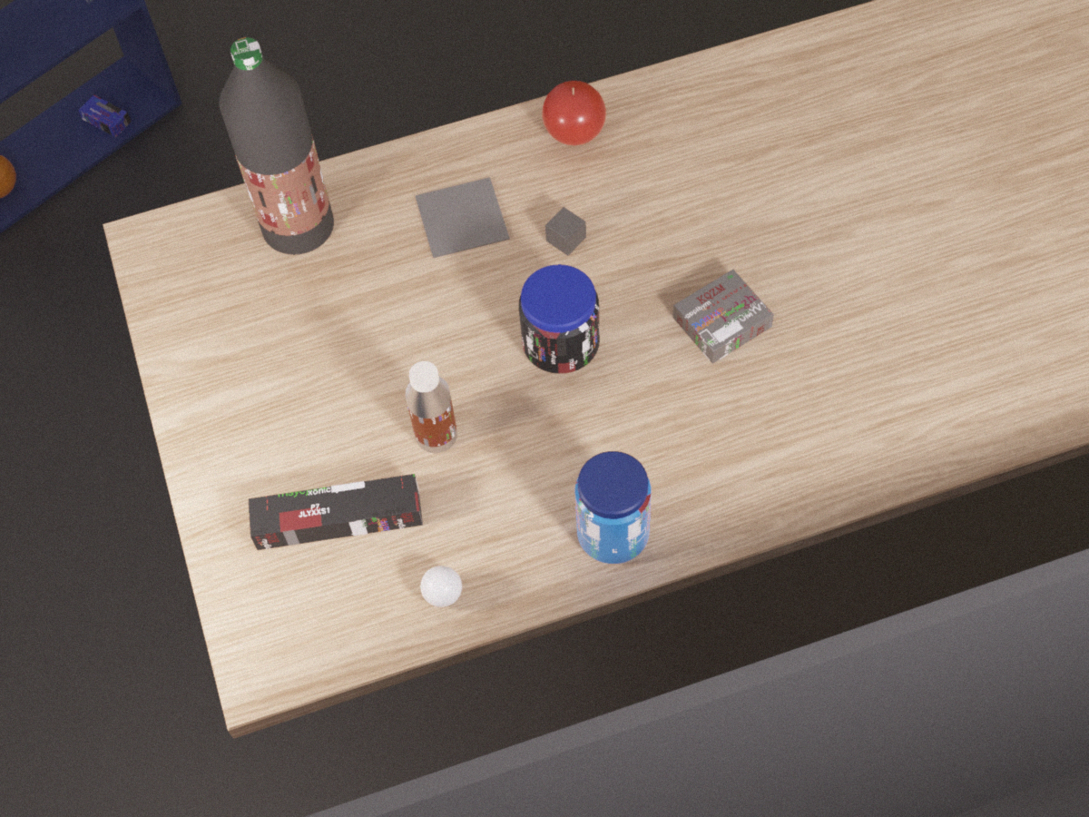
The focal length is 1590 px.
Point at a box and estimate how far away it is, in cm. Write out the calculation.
Location: (722, 316)
Edges: (690, 336), (756, 295)
Span in the image = sqrt((756 - 690)^2 + (336 - 295)^2) = 78 px
Real span: about 9.1 cm
Depth = focal length * real span / span in the image = 1590 * 9.1 / 78 = 185.5 cm
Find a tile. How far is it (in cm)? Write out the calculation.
Location: (462, 217)
Edges: (424, 226), (499, 208)
Span in the image = sqrt((499 - 424)^2 + (226 - 208)^2) = 77 px
Real span: about 9.3 cm
Depth = focal length * real span / span in the image = 1590 * 9.3 / 77 = 192.0 cm
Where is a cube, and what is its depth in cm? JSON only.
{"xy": [565, 231], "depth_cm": 185.5}
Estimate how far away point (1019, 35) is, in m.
2.01
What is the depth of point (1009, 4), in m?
2.04
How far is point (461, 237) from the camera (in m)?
1.90
